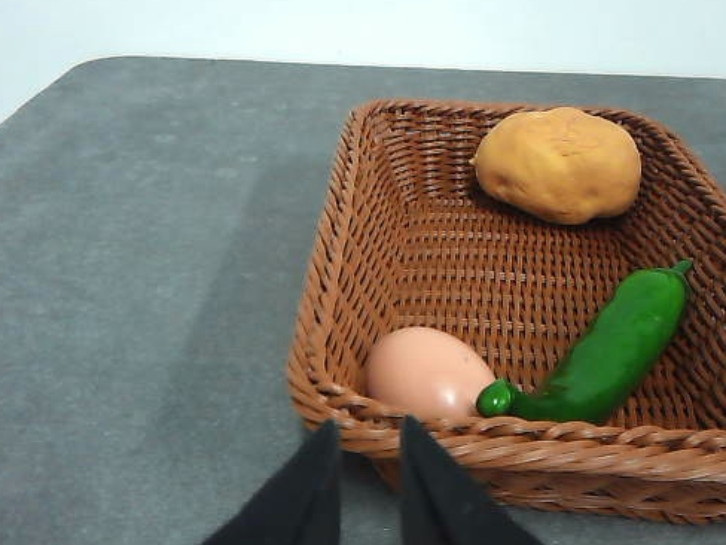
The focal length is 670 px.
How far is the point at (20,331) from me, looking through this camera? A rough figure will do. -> Approx. 0.33m
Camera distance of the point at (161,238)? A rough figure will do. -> Approx. 0.40m
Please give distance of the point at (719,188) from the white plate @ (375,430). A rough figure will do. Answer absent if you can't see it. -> absent
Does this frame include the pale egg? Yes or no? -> Yes
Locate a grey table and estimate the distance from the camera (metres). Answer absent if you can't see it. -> (94,306), 0.34m
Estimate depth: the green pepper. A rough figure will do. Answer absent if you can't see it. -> Approx. 0.27m
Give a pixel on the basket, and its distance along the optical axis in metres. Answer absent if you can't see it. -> (375,216), 0.35m
